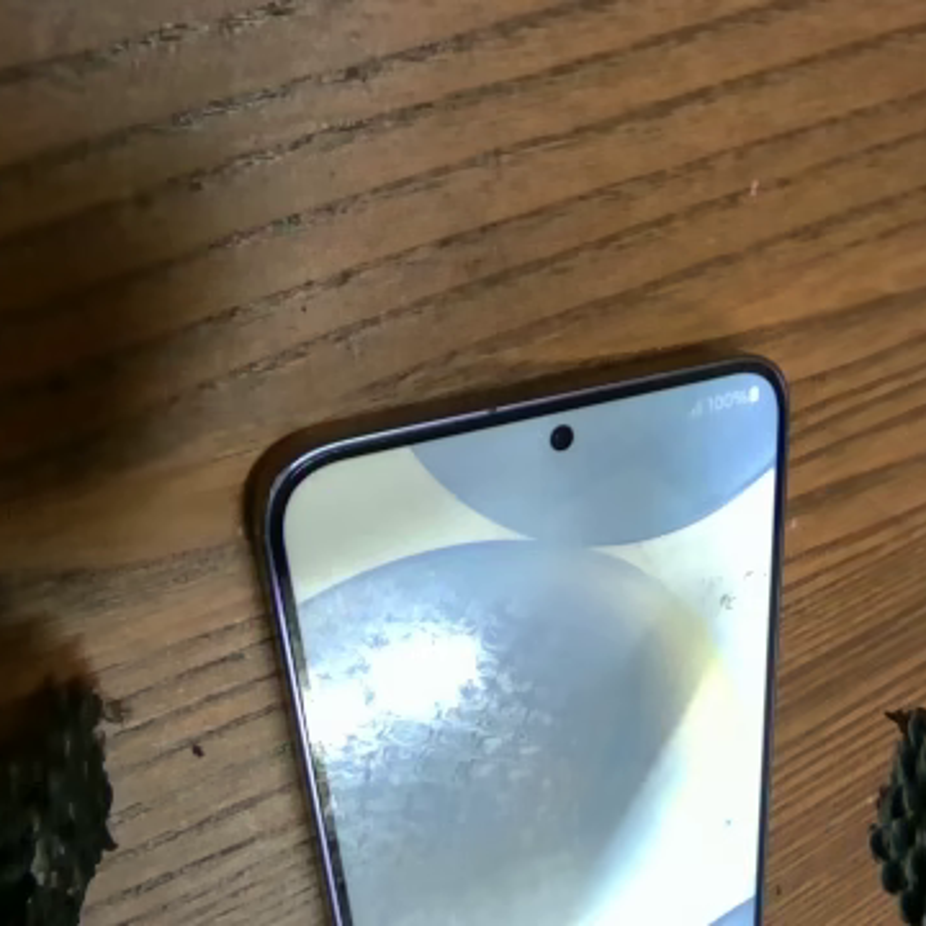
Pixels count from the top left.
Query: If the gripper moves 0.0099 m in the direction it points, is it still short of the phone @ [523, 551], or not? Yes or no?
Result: Yes.
